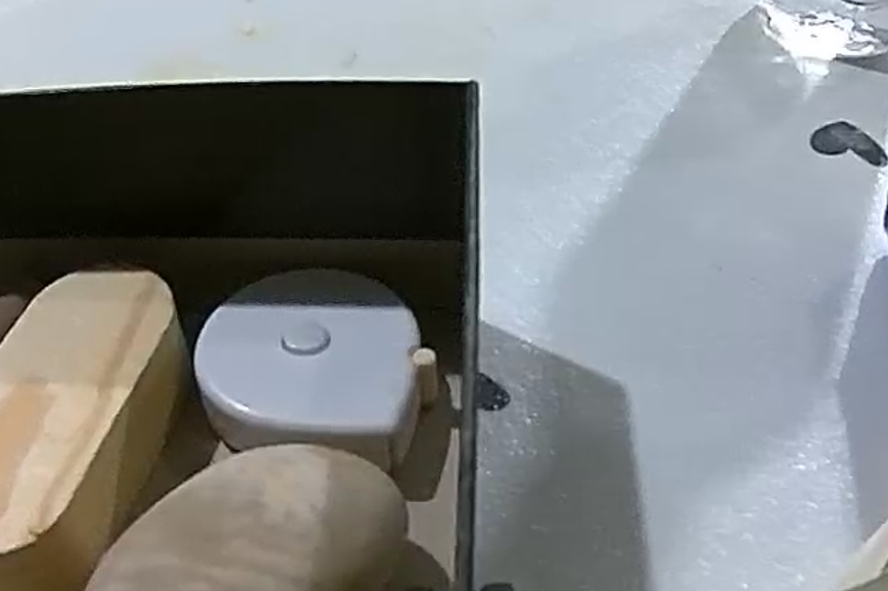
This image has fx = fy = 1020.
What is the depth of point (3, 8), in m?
0.410
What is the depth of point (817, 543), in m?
0.212
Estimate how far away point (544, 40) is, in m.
0.373
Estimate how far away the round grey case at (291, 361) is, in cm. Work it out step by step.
Real size ~ 5.3 cm
Edge pixels: (193, 348), (419, 378)
Size in the image = sqrt((419 - 193)**2 + (378 - 348)**2) = 228 px
Depth = focal length * real size / size in the image = 1020 * 5.3 / 228 = 23.7 cm
